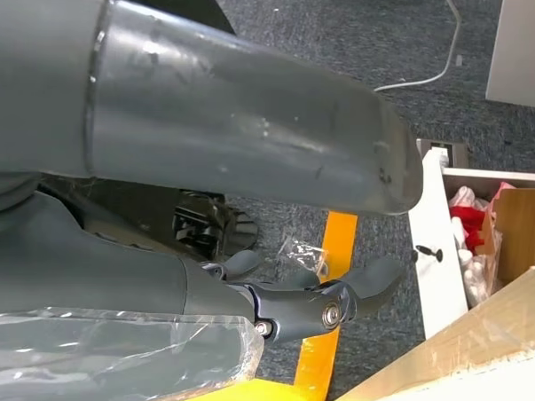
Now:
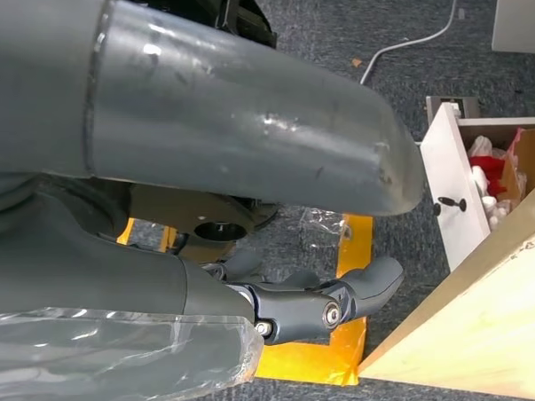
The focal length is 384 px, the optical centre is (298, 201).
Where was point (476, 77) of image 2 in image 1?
[468, 124]
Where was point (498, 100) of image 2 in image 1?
[486, 149]
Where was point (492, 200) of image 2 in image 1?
[468, 254]
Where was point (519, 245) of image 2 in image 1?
[421, 385]
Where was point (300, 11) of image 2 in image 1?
[302, 42]
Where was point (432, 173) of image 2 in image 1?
[414, 217]
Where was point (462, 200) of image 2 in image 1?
[439, 251]
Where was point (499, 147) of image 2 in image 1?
[482, 198]
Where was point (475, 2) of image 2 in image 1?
[473, 50]
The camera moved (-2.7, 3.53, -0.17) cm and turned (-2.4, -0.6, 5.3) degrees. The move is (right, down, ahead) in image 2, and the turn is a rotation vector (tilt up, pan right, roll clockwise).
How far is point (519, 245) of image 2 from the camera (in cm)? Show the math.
Same point in image 1: (421, 385)
Lens distortion: small
With the camera's turn undone = (421, 385) rotated by (2.4, 0.6, -5.3) degrees = (439, 354)
Disparity in y = 354 - 245 = 109 px
Pixels from centre = 354 - 201 = 153 px
Depth = (focal length * move down - pixels from centre * move ahead) / disparity = (384 * 3.53 - 153 * (-0.17)) / 109 = (1355.52 - (-26.01)) / 109 = 1381.53 / 109 = 12.7 cm
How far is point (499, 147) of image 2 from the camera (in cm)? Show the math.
Same point in image 1: (482, 198)
Lens distortion: small
With the camera's turn undone = (482, 198) rotated by (2.4, 0.6, -5.3) degrees = (486, 165)
Disparity in y = 165 - 147 = 18 px
Pixels from centre = 165 - 201 = -36 px
Depth = (focal length * move down - pixels from centre * move ahead) / disparity = (384 * 3.53 - (-36) * (-0.17)) / 18 = (1355.52 - 6.12) / 18 = 1349.4 / 18 = 75.0 cm
